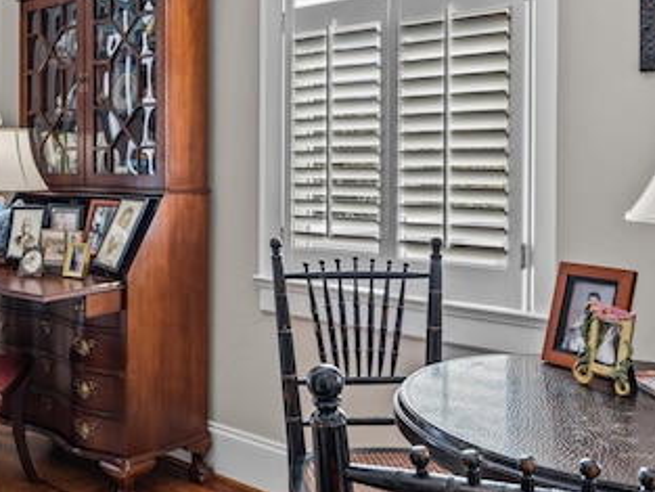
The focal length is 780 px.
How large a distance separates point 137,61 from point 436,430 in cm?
187

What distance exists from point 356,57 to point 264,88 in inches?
14.6

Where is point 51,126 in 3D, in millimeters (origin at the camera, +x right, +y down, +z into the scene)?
(-1097, -471, 2969)

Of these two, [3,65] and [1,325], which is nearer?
[1,325]

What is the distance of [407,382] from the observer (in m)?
1.60

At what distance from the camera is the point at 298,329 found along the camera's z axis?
2679mm

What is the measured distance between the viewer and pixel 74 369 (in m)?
2.64

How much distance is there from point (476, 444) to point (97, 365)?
1.69m

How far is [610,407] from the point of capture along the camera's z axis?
1.46 metres

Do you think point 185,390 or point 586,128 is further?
point 185,390

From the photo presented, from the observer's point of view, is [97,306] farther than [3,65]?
No

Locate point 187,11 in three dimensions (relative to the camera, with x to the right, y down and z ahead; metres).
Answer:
(-0.49, -0.83, 2.67)

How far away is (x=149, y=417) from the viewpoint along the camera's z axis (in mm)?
2644

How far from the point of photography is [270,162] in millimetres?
2677

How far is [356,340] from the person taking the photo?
2148mm

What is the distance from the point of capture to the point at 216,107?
9.24ft

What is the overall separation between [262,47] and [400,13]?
1.74ft

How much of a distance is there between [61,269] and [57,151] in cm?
55

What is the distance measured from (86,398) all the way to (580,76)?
182cm

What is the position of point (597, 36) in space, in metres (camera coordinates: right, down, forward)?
(0.67, -0.53, 2.06)

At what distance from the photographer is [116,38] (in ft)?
8.95

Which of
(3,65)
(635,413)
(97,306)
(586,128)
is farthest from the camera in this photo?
(3,65)

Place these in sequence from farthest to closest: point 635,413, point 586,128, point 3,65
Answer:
point 3,65
point 586,128
point 635,413
